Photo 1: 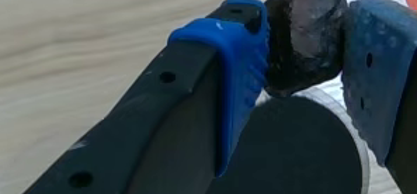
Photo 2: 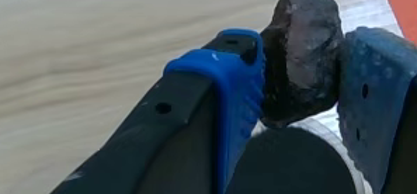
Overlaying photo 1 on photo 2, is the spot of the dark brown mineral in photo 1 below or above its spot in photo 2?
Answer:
Above
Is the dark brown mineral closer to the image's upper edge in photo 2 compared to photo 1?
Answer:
No
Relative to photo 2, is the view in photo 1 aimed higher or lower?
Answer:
Lower
